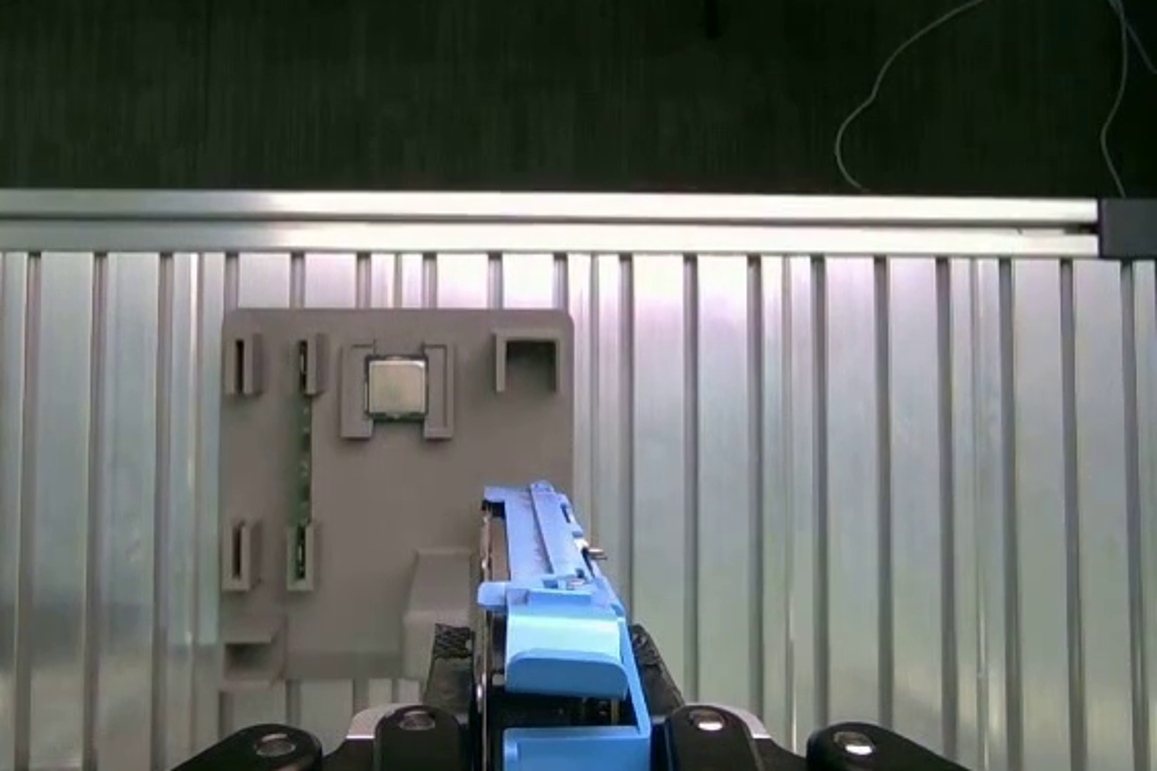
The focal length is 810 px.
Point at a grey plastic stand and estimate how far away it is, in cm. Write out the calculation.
Pixel: (370, 421)
Opposite edges: (395, 312), (395, 677)
Size in the image = 677 - 312 = 365 px
True size ≈ 21.4 cm
Depth = focal length * true size / size in the image = 810 * 21.4 / 365 = 47.5 cm
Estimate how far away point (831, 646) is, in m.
0.490
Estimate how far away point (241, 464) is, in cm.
47.3
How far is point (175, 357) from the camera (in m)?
0.482
